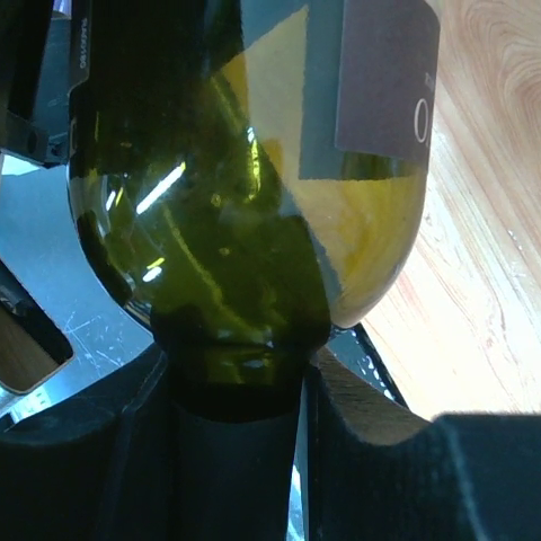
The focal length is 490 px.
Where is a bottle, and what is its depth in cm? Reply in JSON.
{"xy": [251, 106], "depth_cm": 8.5}
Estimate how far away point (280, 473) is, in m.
0.112
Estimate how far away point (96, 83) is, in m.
0.092
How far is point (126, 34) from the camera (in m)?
0.086
